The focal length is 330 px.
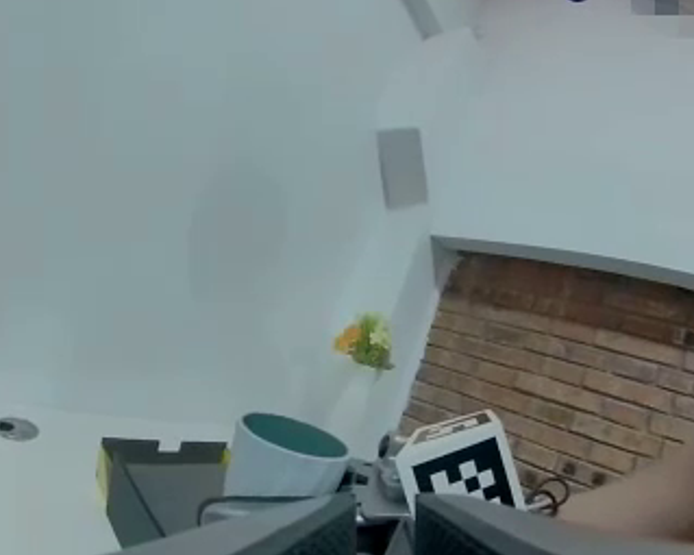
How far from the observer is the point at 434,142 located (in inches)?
34.68

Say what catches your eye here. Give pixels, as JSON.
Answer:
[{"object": "cup", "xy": [286, 451]}]

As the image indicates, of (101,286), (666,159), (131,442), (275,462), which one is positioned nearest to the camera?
(275,462)

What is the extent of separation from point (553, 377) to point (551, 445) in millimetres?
176

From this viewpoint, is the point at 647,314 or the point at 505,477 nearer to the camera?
the point at 505,477

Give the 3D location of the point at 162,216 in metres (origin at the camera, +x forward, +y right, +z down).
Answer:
(0.571, -0.330, -0.117)

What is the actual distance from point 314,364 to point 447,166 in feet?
2.242

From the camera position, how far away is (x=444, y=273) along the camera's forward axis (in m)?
1.002

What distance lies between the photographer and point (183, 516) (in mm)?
236

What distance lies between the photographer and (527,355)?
0.776 m

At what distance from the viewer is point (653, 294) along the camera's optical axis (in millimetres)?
633

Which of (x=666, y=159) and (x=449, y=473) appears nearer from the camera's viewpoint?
(x=449, y=473)

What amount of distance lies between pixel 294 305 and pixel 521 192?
2.156 feet

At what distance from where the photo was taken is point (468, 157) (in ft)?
3.105

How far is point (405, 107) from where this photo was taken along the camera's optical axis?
890 mm

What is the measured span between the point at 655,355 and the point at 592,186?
456 millimetres

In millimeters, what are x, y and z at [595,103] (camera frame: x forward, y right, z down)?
(770, 686, -542)

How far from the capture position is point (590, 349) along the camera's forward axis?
2.248ft
